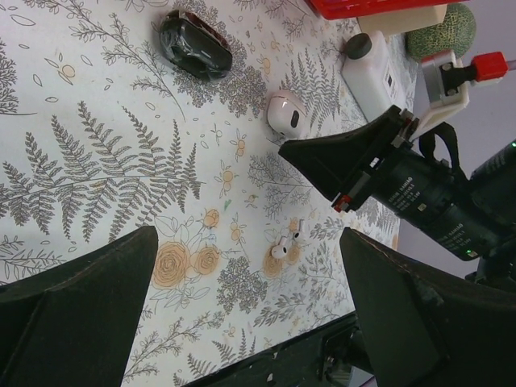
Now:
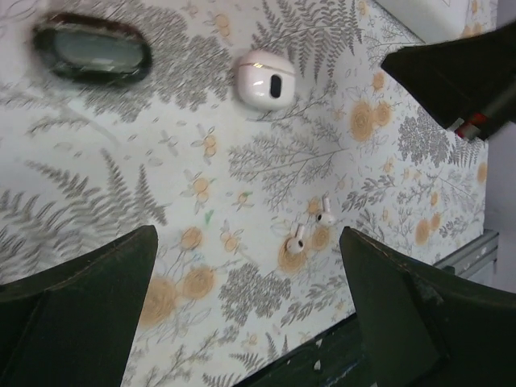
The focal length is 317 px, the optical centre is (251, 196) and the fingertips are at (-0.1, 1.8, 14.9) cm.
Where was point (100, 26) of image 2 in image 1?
[210, 31]
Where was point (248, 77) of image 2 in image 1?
[278, 106]
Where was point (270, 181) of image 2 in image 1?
[271, 193]
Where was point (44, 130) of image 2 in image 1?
[142, 88]
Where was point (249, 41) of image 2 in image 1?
[279, 84]
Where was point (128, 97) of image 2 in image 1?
[201, 89]
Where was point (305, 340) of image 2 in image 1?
[267, 347]
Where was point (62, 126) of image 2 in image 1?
[154, 91]
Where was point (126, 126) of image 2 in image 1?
[194, 109]
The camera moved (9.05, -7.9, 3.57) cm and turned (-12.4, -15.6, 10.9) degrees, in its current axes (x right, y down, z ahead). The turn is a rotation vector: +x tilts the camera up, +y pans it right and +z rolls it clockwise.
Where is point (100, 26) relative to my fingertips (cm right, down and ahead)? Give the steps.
Same point in image 1: (210, 31)
Lens distortion: small
With the camera's turn undone = (210, 31) rotated by (12.4, 15.6, -10.9) degrees = (255, -61)
Disparity in x = 255 - 100 = 155 px
Pixels from centre = 255 - 251 = 4 px
Depth = (focal length × move right - pixels from centre × move ahead) / disparity = (317 × 9.05 - 4 × 3.57) / 155 = (2868.85 - 14.28) / 155 = 2854.57 / 155 = 18.4 cm
Right of the camera ≈ -9.0 cm
Down from the camera ≈ -10.0 cm
From the fingertips = (right, down, depth) - fingertips = (-9.0, -10.0, 18.4) - (-0.1, 1.8, 14.9) = (-8.9, -11.8, 3.5) cm
Between the fingers? no
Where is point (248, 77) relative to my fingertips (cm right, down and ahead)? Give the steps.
Same point in image 1: (278, 106)
Lens distortion: small
With the camera's turn undone = (278, 106) rotated by (12.4, 15.6, -10.9) degrees = (348, 4)
Disparity in x = 348 - 248 = 100 px
Pixels from centre = 348 - 251 = 97 px
Depth = (focal length × move right - pixels from centre × move ahead) / disparity = (317 × 9.05 - 97 × 3.57) / 100 = (2868.85 - 346.29) / 100 = 2522.56 / 100 = 25.2 cm
Right of the camera = (x - centre x) × depth / focal length = (248 - 251) × 25.2 / 317 = -0.2 cm
Down from the camera = (y - centre y) × depth / focal length = (77 - 196) × 25.2 / 317 = -9.5 cm
From the fingertips = (right, down, depth) - fingertips = (-0.2, -9.5, 25.2) - (-0.1, 1.8, 14.9) = (-0.1, -11.3, 10.3) cm
Between the fingers? no
